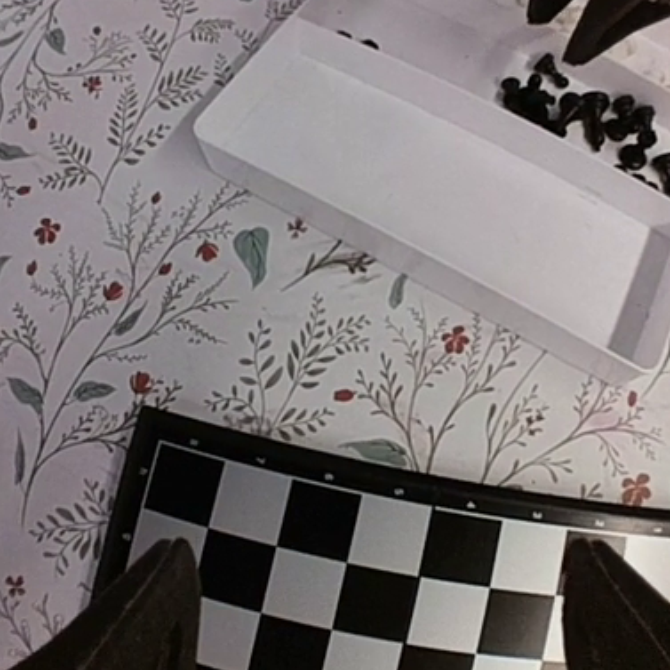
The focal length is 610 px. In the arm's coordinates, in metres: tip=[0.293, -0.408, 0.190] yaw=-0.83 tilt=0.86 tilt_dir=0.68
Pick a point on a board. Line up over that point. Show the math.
Board: at (361, 582)
Where the gripper would land: (355, 540)
Offset right in the picture: about 0.003 m
Offset up in the picture: about -0.019 m
Picture right, in the arm's axes = (cos(yaw), sin(yaw)) = (cos(-0.83), sin(-0.83)) = (0.675, -0.738)
Picture up, in the arm's axes = (-sin(yaw), cos(yaw)) = (0.738, 0.675)
Move = offset right * picture right + offset up * picture up = 0.003 * (0.675, -0.738) + (-0.019) * (0.738, 0.675) = (-0.012, -0.015) m
New position = tip + move = (0.293, -0.408) + (-0.012, -0.015) = (0.281, -0.423) m
Distance to move = sqrt((-0.012)^2 + (-0.015)^2) = 0.019 m
Lined up before moving (within 0.02 m)? 0.019 < 0.02, so yes
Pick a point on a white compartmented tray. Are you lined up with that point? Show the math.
White compartmented tray: at (390, 146)
Where the gripper would land: (355, 540)
Offset right in the picture: about 0.017 m
Offset up in the picture: about 0.211 m
Picture right, in the arm's axes = (cos(yaw), sin(yaw)) = (cos(-0.83), sin(-0.83)) = (0.675, -0.738)
Picture up, in the arm's axes = (-sin(yaw), cos(yaw)) = (0.738, 0.675)
Move = offset right * picture right + offset up * picture up = 0.017 * (0.675, -0.738) + 0.211 * (0.738, 0.675) = (0.167, 0.130) m
New position = tip + move = (0.293, -0.408) + (0.167, 0.130) = (0.460, -0.278) m
Distance to move = sqrt(0.167^2 + 0.130^2) = 0.212 m
Lined up (within 0.02 m)? 0.212 >= 0.02, so no
